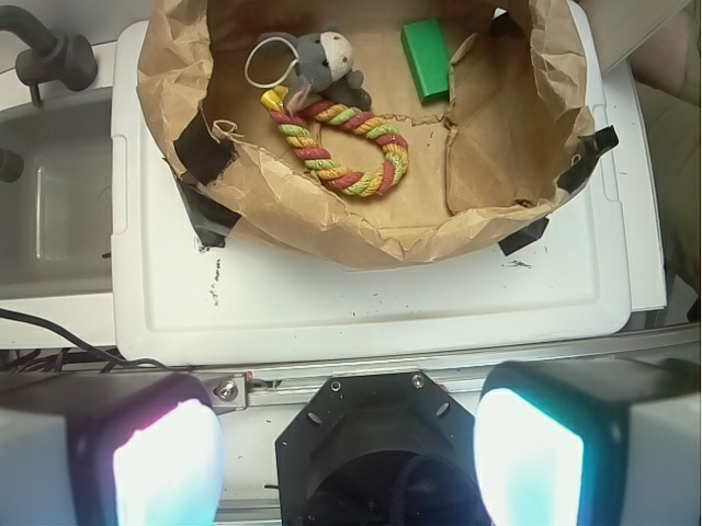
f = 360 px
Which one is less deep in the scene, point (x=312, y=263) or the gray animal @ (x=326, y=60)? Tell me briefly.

the gray animal @ (x=326, y=60)

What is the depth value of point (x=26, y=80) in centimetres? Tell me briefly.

28.1 centimeters, roughly.

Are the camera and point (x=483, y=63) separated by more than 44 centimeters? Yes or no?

no

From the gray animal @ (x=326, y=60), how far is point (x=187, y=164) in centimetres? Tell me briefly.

Best guess: 12.9 centimeters.

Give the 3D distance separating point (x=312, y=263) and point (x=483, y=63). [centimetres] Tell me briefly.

Best guess: 20.8 centimeters.

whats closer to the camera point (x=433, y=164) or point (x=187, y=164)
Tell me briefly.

Point (x=187, y=164) is closer to the camera.

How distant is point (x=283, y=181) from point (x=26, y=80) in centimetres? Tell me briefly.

It's about 29.8 centimeters.

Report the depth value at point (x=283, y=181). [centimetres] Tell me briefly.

Roughly 16.3 centimeters.

